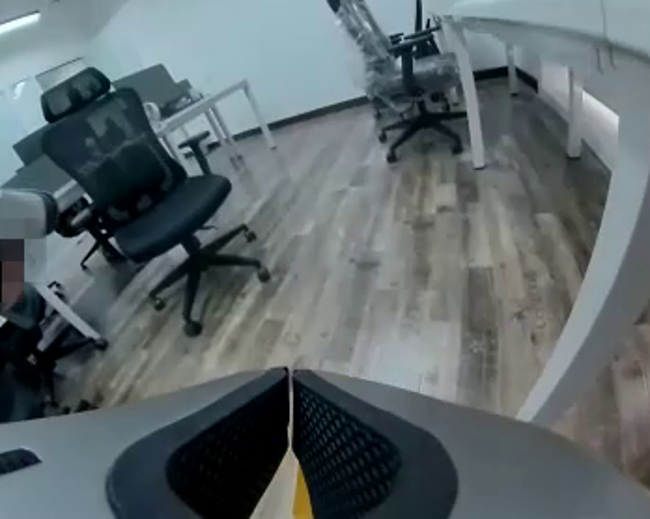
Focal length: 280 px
[request] When you look at this photo, can you tell me which of the two, pixel (x=391, y=381) or pixel (x=533, y=129), is positioned farther away from the camera that took it?
[reply] Pixel (x=533, y=129).
[request] Pixel (x=88, y=398) is how far from the camera?
[reply] Roughly 98.3 cm.
[request] At what distance from the camera does pixel (x=320, y=131) appear?
[reply] Roughly 262.0 cm.
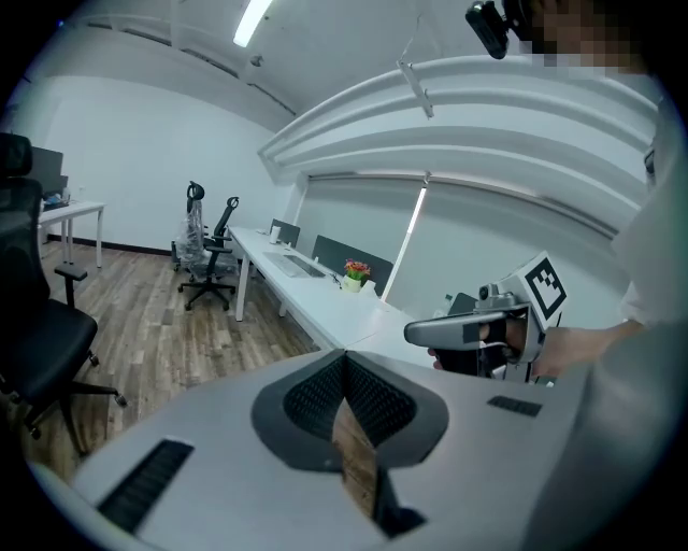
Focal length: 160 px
[request] When you look at this photo, can you tell me which of the two, pixel (x=421, y=306) or pixel (x=282, y=330), is positioned farther away from the camera that took it?
[reply] Pixel (x=282, y=330).
[request] Pixel (x=376, y=130) is how far from the camera?
[reply] Roughly 113.1 cm.
[request] At what distance from the camera does pixel (x=334, y=390) appear?
[reply] Roughly 9.1 cm.
